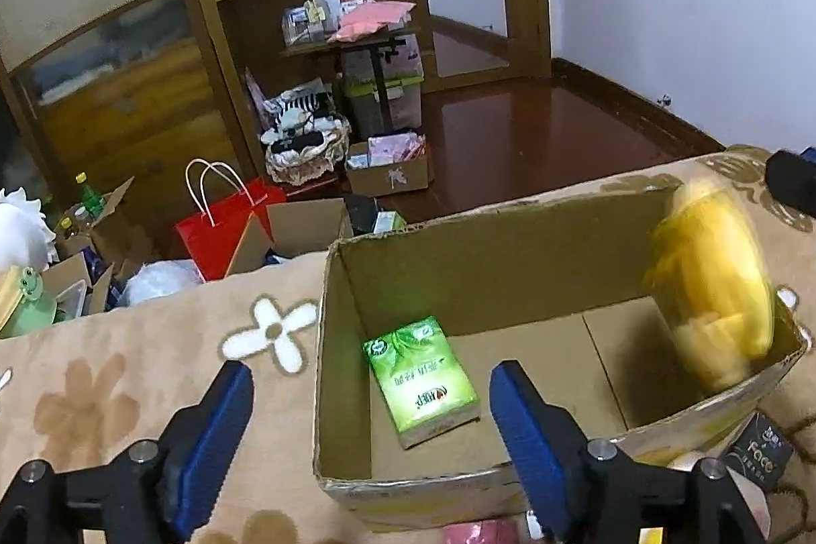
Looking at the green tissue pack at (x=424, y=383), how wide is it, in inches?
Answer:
2.0 inches.
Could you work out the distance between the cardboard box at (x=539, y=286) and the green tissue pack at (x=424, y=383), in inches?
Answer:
4.1 inches.
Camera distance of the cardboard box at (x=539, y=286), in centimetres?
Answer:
26.5 centimetres.
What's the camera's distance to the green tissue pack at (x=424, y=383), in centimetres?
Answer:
23.9 centimetres.
